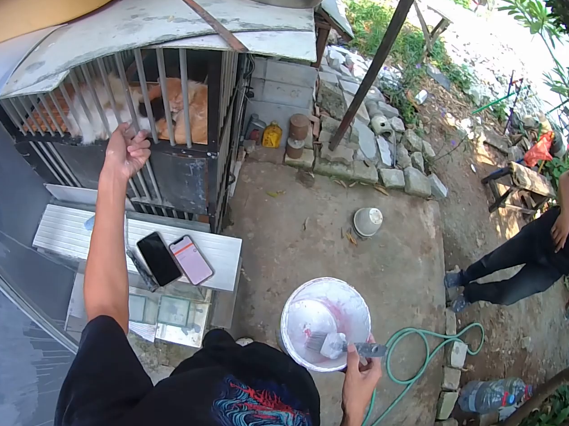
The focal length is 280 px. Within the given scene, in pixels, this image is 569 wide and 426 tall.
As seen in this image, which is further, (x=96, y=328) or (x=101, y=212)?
(x=101, y=212)

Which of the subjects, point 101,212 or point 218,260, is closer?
point 101,212

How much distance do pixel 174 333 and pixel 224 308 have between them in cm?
36.6

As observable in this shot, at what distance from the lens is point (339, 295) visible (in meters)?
0.544

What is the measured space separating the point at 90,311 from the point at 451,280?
2034 mm

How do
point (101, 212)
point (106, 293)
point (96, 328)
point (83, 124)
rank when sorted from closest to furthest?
point (96, 328) < point (106, 293) < point (101, 212) < point (83, 124)

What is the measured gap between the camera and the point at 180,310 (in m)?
0.962

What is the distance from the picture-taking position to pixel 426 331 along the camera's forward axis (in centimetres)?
152.5

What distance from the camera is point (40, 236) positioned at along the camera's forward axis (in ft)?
2.164

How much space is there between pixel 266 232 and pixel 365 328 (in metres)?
1.175

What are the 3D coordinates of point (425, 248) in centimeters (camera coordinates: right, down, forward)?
(103.4, 23.5, 182.7)

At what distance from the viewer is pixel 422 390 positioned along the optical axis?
4.435 ft

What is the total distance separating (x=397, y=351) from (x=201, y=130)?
1.589m

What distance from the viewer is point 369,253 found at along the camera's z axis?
5.607 ft

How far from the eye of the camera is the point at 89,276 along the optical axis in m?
0.333

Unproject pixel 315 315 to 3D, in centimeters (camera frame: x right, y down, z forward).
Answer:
(7.5, 23.4, 61.0)

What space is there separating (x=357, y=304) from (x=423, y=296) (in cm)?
140.9

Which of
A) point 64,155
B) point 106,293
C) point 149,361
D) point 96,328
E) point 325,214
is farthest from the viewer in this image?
point 325,214

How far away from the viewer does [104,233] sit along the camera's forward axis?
1.224ft

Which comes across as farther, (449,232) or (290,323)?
(449,232)

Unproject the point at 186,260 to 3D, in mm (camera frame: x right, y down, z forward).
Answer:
(-272, 134, 740)

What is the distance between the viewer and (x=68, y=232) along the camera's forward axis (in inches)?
27.74

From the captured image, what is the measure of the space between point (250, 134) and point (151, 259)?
100.0cm
